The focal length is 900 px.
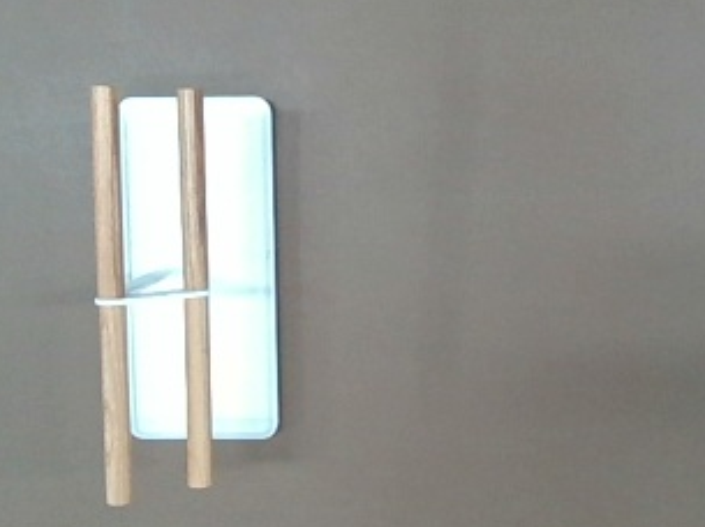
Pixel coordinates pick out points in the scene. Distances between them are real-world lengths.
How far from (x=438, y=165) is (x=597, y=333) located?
0.539 feet

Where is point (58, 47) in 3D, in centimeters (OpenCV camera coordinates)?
(-20.2, -15.0, 64.0)

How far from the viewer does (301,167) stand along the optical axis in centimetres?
63.2

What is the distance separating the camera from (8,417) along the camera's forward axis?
669 mm

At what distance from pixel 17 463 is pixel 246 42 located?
1.130 ft

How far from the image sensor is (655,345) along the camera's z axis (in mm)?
621

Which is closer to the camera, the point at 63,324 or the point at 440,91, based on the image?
the point at 440,91

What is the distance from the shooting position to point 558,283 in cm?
62.3

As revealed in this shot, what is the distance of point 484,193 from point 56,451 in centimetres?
35.9

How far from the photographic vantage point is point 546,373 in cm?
63.0

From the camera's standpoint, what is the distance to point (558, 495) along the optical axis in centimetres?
63.8

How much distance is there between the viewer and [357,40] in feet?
2.034

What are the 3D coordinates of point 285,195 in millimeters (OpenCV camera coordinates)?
(-45, -48, 635)

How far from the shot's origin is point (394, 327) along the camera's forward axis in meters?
0.637

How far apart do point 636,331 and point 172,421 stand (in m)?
0.335

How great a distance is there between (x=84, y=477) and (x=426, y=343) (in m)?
0.266

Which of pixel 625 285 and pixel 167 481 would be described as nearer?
pixel 625 285

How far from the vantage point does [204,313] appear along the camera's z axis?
0.560m

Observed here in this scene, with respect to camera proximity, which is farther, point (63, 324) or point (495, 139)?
point (63, 324)

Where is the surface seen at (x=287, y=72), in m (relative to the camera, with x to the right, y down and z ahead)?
(-0.044, -0.132, 0.627)

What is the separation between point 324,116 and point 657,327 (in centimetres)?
27.7
